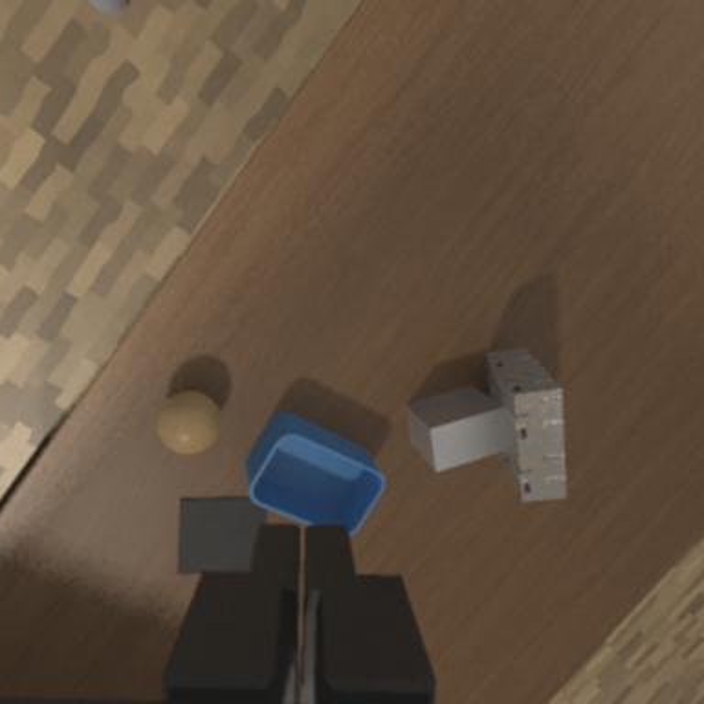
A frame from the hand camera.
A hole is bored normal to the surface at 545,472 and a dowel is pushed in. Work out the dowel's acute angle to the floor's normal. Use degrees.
18°
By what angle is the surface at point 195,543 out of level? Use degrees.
0°
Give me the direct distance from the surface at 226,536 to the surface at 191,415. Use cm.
17.2 cm
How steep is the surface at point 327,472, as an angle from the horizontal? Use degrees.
0°
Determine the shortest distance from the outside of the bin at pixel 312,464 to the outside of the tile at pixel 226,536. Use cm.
1.5 cm
